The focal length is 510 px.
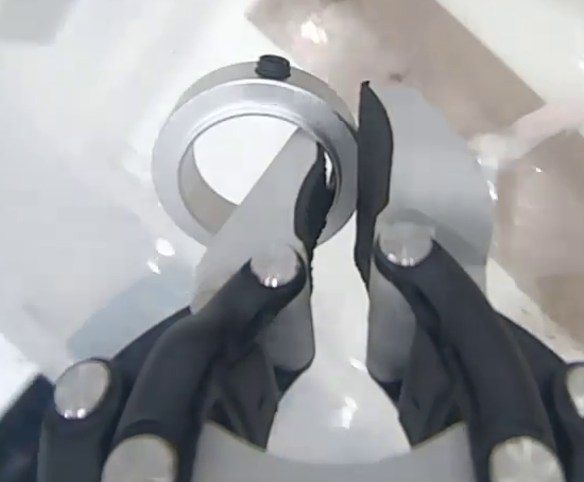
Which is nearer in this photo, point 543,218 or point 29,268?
point 543,218

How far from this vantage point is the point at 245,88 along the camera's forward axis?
11.7 centimetres

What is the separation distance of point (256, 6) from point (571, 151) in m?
0.144

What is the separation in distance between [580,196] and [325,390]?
0.141 m

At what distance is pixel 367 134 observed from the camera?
0.112 m

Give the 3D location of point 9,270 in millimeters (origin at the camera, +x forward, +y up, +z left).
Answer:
(282, -15, 145)

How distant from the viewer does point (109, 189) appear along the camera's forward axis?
0.828 ft

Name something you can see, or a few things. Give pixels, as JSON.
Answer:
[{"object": "metal ring", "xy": [246, 96]}]

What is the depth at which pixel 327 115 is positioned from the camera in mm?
119

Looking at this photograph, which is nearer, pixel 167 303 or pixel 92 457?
pixel 92 457

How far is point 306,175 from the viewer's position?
0.111 metres

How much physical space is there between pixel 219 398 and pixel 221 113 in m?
0.067

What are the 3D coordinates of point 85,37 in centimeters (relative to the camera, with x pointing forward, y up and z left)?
(23.4, 9.4, 9.8)

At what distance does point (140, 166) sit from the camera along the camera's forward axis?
244 mm

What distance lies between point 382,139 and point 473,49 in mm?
113

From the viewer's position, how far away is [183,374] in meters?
0.076

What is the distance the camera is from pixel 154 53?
0.746 feet

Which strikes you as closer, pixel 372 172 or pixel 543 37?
pixel 372 172
